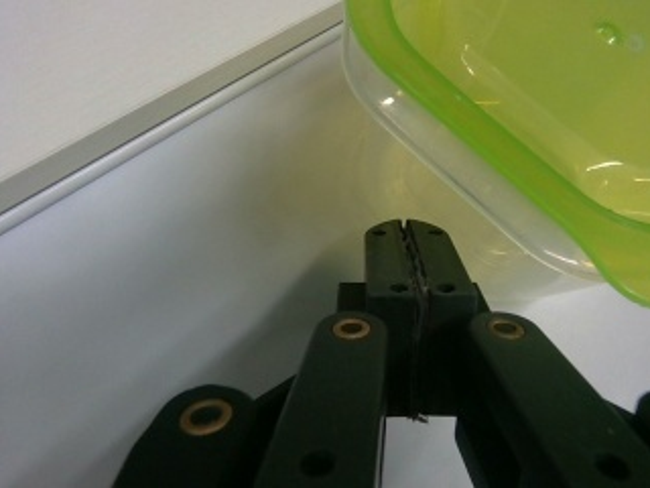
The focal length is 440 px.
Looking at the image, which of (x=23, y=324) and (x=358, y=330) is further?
(x=23, y=324)

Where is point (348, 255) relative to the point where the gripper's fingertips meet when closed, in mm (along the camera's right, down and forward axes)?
(-13, -4, 9)

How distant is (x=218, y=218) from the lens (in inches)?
4.75

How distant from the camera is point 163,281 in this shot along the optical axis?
11.1 centimetres

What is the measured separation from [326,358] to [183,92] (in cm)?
9.2

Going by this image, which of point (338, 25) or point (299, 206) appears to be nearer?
point (299, 206)

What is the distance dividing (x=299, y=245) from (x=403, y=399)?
0.054 meters

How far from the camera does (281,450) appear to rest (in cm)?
4.9

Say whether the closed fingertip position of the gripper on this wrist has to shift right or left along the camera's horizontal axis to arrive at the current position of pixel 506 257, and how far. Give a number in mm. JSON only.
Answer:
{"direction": "right", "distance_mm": 31}

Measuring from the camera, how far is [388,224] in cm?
10.6

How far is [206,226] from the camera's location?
0.391 ft

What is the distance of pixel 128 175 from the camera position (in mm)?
123

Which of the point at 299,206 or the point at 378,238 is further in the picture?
the point at 299,206

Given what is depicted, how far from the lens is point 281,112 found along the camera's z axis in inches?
5.47

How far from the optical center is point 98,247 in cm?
11.3

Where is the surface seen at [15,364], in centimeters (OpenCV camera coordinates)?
(-6.6, 2.6, 10.0)

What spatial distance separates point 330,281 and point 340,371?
2.22 inches

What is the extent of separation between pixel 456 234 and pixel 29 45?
4.79 inches

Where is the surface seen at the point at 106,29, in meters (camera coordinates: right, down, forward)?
(-0.060, -0.059, 0.126)

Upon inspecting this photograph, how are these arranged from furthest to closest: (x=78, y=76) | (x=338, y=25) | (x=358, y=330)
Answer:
(x=338, y=25)
(x=78, y=76)
(x=358, y=330)

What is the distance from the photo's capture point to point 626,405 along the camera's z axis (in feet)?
0.353

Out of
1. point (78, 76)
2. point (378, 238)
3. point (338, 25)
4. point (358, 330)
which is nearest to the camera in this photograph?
point (358, 330)

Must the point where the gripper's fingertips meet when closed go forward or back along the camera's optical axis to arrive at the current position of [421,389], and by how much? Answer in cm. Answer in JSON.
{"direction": "back", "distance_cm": 3.4}

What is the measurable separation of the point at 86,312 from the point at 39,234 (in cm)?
2.4

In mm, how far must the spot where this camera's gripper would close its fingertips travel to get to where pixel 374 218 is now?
21

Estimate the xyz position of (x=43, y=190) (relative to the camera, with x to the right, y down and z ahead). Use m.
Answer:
(-0.068, -0.013, 0.113)
